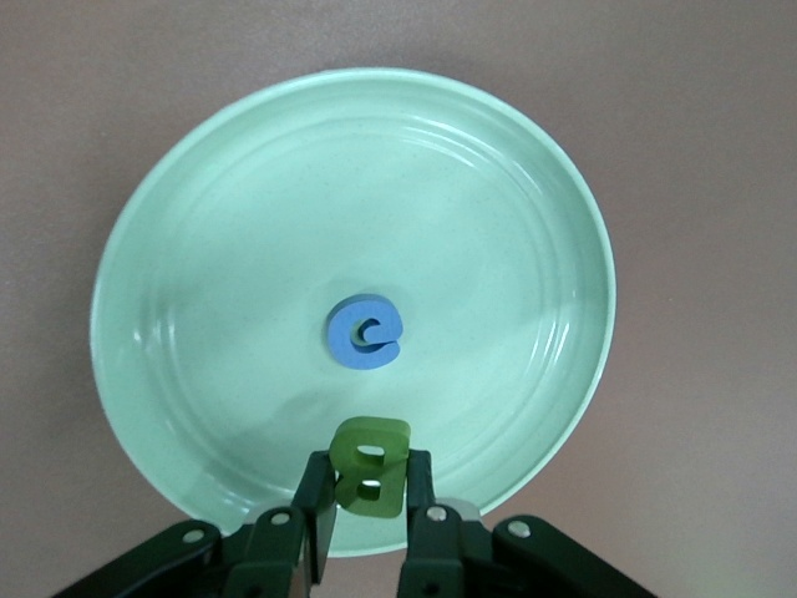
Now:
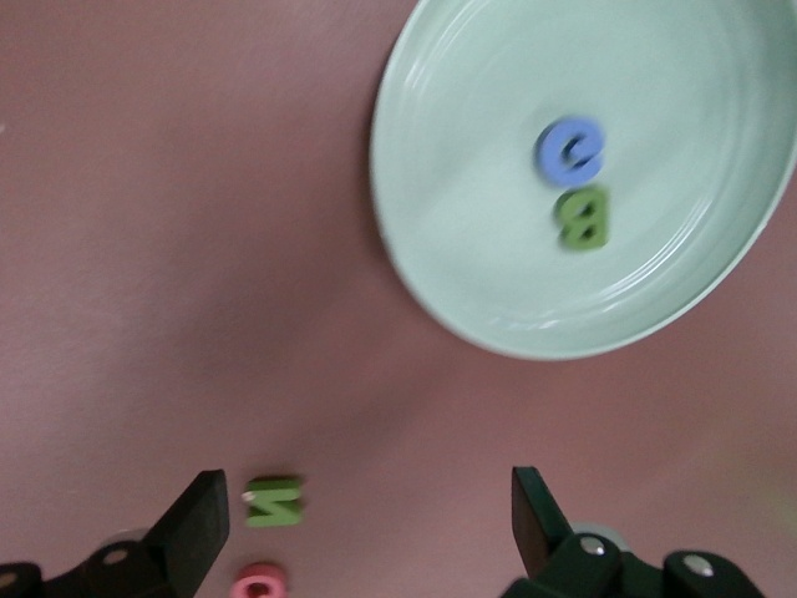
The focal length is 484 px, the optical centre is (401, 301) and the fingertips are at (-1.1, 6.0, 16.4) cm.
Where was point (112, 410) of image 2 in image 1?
out of view
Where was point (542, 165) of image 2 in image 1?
[329, 342]
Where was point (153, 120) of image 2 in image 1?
out of view
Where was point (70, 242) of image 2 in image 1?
out of view
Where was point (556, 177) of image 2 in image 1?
[348, 356]
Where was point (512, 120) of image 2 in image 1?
[299, 289]
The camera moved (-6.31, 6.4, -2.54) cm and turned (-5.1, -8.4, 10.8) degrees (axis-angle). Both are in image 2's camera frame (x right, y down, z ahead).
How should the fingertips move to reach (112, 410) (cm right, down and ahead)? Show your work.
Match in image 1: out of view, so can't triangulate
Depth ≈ 25.5 cm
Right of the camera ≈ -15.4 cm
Down from the camera ≈ 5.8 cm
From the fingertips = (right, down, depth) - fingertips = (-15.4, 5.8, 25.5) - (-1.1, 6.0, 16.4) = (-14.3, -0.2, 9.1) cm
Between the fingers? no
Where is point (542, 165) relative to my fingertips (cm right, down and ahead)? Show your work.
Match in image 1: (329, 342)
Lens distortion: small
Corrected for the turn = (329, 342) rotated by (5.1, 8.4, -10.8) degrees = (405, 305)
Disparity in y = 305 - 165 = 140 px
Pixels from centre = 305 - 301 = 4 px
Depth = (focal length × move down - pixels from centre × move ahead) / disparity = (484 × 6.4 - 4 × (-2.54)) / 140 = (3097.6 - (-10.16)) / 140 = 3107.76 / 140 = 22.2 cm
Right of the camera = (x - centre x) × depth / focal length = (542 - 401) × 22.2 / 484 = 6.5 cm
Down from the camera = (y - centre y) × depth / focal length = (165 - 301) × 22.2 / 484 = -6.2 cm
From the fingertips = (right, down, depth) - fingertips = (6.5, -6.2, 22.2) - (-1.1, 6.0, 16.4) = (7.6, -12.2, 5.8) cm
Between the fingers? no
